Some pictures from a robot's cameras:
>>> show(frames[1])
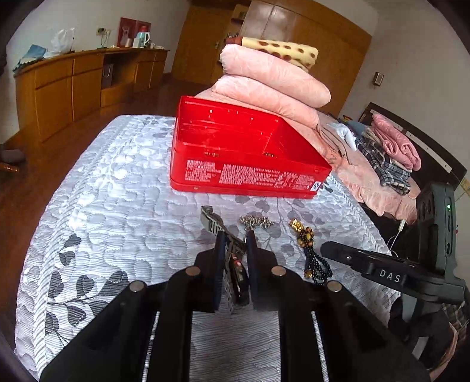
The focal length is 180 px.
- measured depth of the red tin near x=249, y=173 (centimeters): 23.1
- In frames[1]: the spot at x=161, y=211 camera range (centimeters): 19.5
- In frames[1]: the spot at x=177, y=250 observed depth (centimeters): 16.5
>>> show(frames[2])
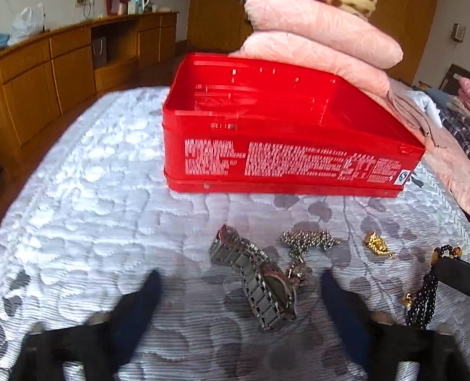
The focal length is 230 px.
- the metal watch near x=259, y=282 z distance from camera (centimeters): 11.8
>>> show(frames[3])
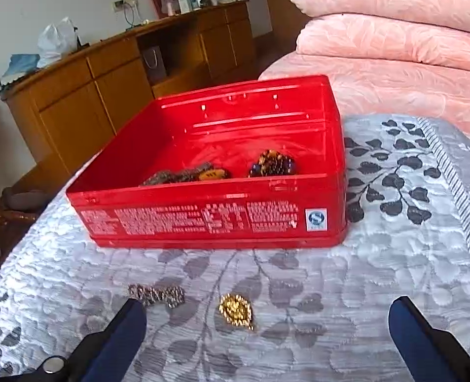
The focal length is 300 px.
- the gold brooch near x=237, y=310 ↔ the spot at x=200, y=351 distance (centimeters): 3.8
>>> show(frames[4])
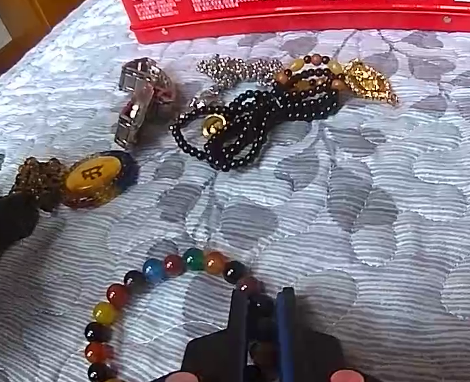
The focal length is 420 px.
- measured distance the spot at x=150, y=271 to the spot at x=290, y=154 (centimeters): 7.2
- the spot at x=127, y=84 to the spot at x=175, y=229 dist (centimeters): 11.2
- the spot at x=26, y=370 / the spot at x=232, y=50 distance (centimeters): 20.3
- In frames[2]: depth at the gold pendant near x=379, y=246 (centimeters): 16.1
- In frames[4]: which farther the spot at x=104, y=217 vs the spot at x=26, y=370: spot at x=104, y=217
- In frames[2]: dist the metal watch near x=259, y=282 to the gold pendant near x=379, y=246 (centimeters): 11.4
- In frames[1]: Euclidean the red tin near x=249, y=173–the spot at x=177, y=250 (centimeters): 12.7
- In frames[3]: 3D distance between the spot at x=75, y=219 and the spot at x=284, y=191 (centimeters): 27.4
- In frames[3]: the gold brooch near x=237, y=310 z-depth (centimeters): 19.2
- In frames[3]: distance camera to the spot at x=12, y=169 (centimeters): 154.6
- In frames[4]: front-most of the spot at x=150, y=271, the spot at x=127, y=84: spot at x=150, y=271
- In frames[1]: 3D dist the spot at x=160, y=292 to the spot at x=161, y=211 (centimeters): 14.0
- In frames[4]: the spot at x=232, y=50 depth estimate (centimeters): 24.2
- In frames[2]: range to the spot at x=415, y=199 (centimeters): 22.2
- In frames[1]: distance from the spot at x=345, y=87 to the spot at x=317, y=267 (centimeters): 380.2
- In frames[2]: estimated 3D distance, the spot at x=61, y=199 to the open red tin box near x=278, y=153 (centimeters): 18.3
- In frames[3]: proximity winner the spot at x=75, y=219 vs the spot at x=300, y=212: spot at x=300, y=212
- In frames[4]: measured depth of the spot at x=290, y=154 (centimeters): 16.8
